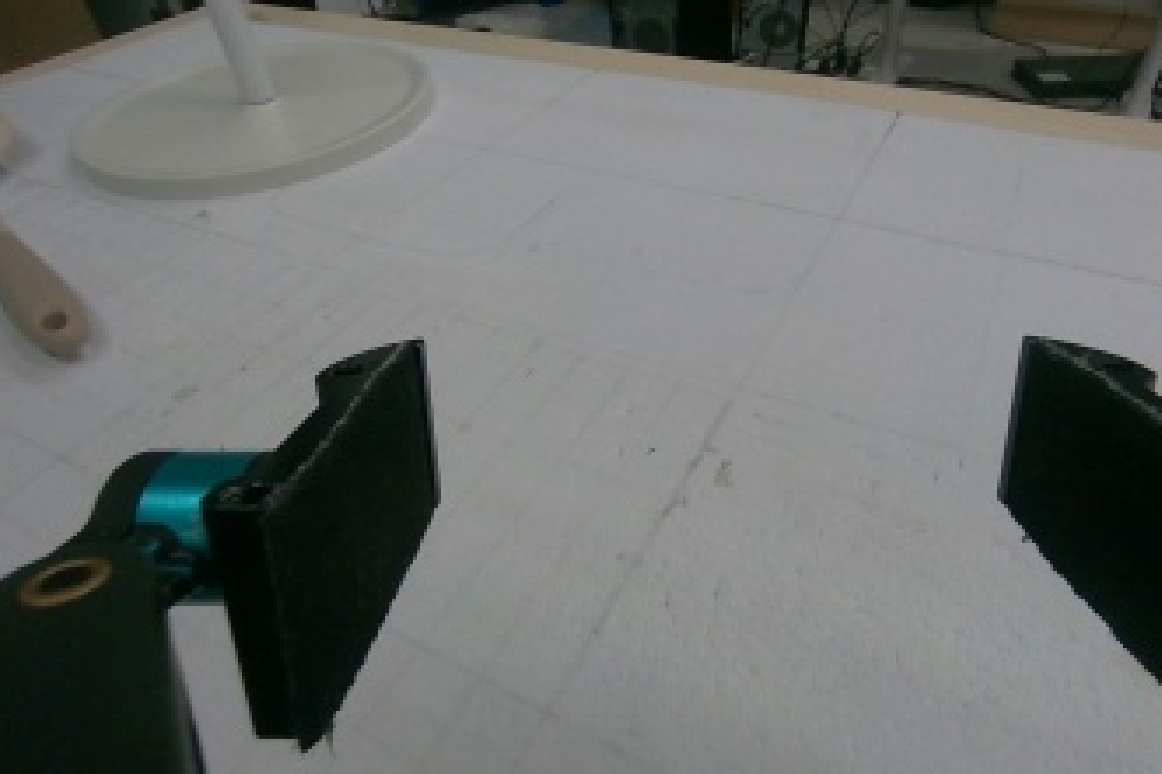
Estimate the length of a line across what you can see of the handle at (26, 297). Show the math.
Real size ≈ 2.7 cm
Edge pixels: (11, 314), (55, 269)
Size in pixels = sqrt((55 - 11)^2 + (314 - 269)^2) = 63 px
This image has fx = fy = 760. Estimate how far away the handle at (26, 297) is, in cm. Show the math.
Distance = focal length * real size / size in pixels = 760 * 2.7 / 63 = 32.6 cm
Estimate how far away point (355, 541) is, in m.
0.08
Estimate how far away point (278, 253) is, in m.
0.35
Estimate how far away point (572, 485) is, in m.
0.24
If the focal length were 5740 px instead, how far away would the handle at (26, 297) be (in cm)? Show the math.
Distance = focal length * real size / size in pixels = 5740 * 2.7 / 63 = 246.0 cm
